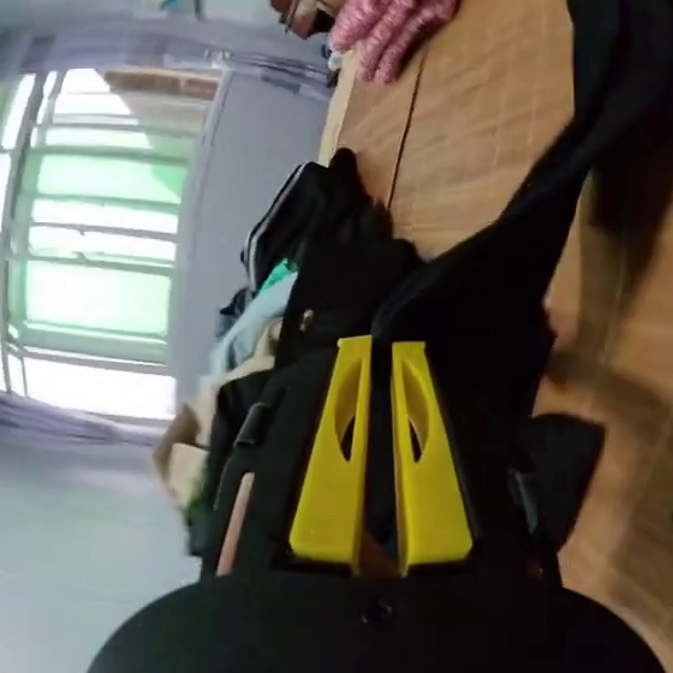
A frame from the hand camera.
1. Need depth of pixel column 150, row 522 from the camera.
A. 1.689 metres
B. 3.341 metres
A.
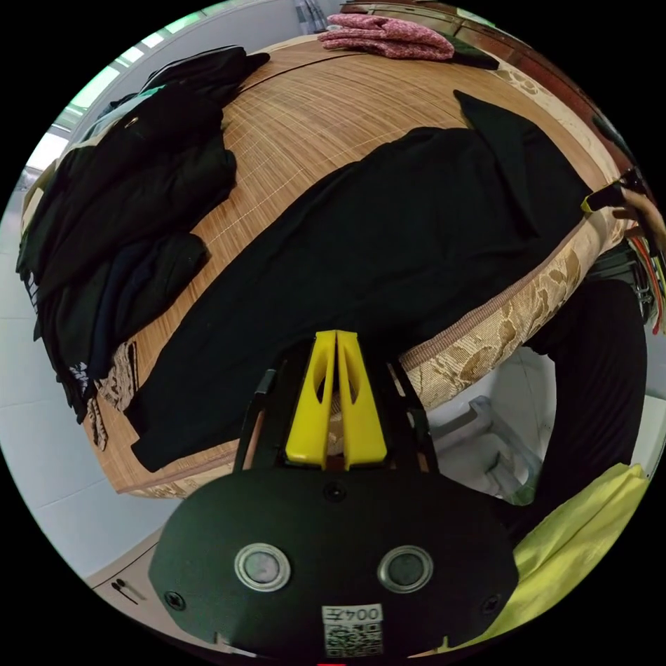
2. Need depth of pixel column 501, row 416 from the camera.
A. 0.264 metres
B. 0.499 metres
B.
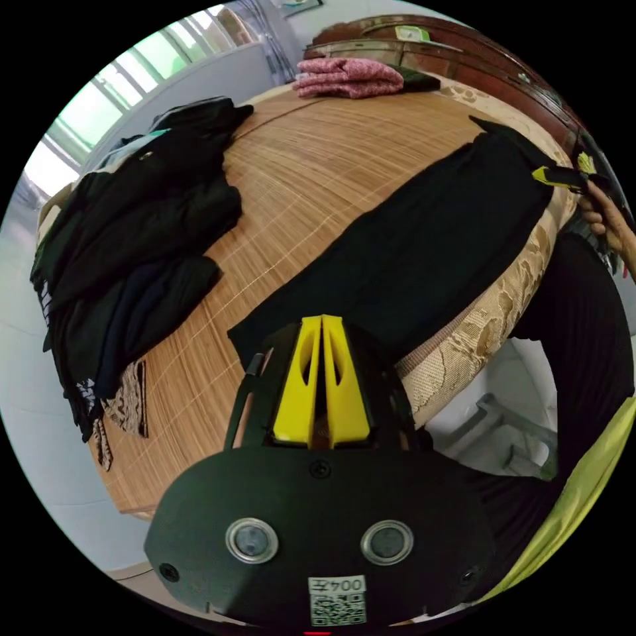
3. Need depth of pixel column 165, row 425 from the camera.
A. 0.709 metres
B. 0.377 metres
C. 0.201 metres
C.
